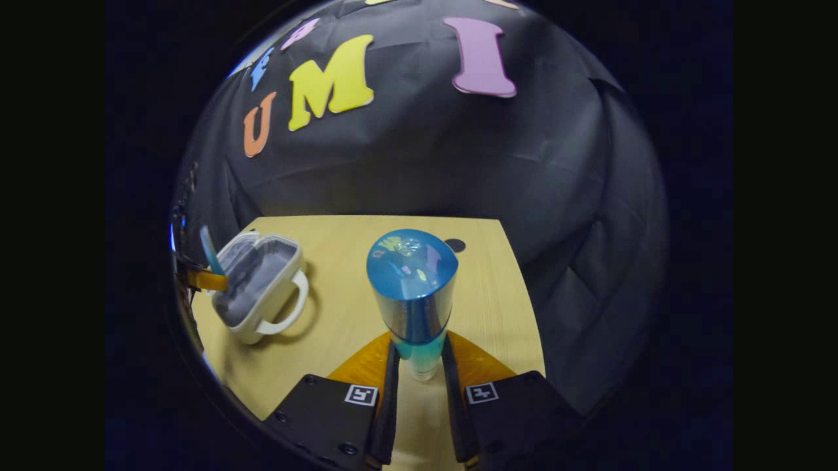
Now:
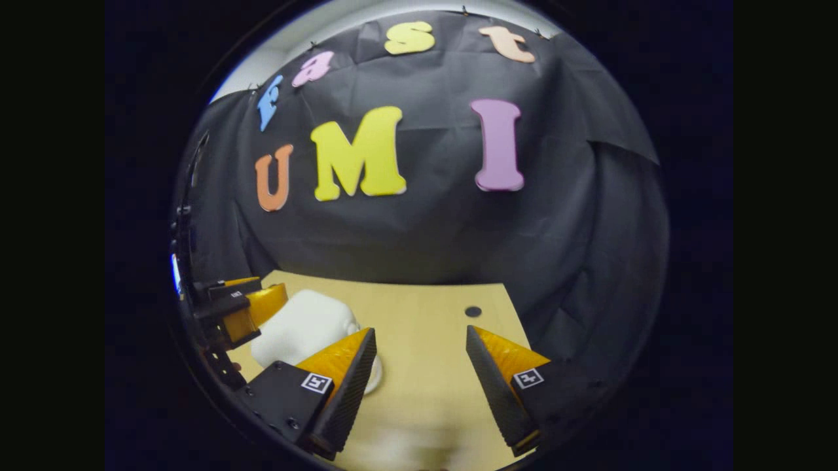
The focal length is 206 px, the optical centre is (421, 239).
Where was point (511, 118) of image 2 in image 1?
[493, 35]
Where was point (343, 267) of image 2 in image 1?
[314, 199]
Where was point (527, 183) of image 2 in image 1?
[520, 93]
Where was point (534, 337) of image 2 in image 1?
[539, 298]
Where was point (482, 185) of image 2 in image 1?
[462, 87]
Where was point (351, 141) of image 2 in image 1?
[323, 70]
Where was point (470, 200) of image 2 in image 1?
[447, 104]
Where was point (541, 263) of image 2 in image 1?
[548, 197]
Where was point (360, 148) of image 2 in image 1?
[331, 72]
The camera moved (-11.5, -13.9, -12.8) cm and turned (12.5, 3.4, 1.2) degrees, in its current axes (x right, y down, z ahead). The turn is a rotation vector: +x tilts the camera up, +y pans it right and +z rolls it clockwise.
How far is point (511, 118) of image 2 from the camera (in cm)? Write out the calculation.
Match in image 1: (493, 35)
Lens distortion: too large to triangulate
Depth by eye ≈ 50.0 cm
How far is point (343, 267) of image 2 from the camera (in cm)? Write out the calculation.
Match in image 1: (314, 199)
Lens distortion: too large to triangulate
Depth by eye ≈ 79.4 cm
